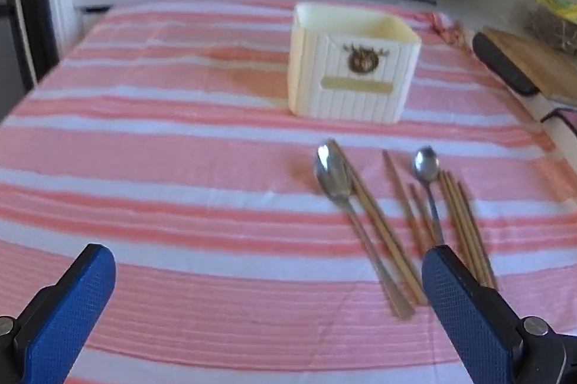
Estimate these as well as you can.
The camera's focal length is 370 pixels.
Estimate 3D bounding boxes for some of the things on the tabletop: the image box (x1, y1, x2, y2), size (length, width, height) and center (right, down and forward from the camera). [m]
- metal spoon: [314, 144, 415, 319]; [0.191, 0.032, 0.024]; [0.070, 0.031, 0.336] m

